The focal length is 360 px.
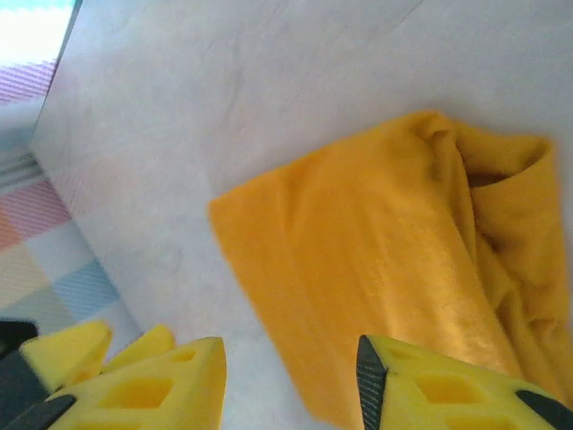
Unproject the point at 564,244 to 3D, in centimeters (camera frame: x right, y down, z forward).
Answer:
(12.0, 1.3, 15.5)

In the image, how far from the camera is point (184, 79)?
0.882 feet

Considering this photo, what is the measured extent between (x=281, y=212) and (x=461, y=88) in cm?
12.2

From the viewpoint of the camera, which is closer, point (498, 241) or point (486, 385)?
point (486, 385)

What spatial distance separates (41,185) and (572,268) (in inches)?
30.28

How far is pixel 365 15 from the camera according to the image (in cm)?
16.6

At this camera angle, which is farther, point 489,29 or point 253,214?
point 253,214

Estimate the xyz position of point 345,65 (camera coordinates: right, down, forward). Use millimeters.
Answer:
(30, -76, 184)

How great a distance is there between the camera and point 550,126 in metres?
0.14

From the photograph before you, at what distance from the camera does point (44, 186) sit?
66.3 cm

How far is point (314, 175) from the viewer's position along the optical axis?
0.682 ft

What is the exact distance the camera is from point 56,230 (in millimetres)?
662

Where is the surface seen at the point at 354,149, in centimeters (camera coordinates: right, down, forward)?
(3.4, -3.3, 18.3)

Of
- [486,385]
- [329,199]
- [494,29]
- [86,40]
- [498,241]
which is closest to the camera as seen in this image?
[486,385]

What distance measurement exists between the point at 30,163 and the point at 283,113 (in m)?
0.61

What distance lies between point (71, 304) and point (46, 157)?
0.27 meters

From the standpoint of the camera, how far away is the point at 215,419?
0.08 metres

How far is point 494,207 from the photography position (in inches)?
6.25

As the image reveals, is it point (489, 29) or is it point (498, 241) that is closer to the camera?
point (489, 29)

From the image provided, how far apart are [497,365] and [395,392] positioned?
0.14 meters

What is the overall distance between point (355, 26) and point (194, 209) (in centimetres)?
22.5

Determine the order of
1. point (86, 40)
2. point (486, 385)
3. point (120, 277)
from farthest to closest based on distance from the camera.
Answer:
point (120, 277), point (86, 40), point (486, 385)

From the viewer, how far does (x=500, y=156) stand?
15.2 centimetres
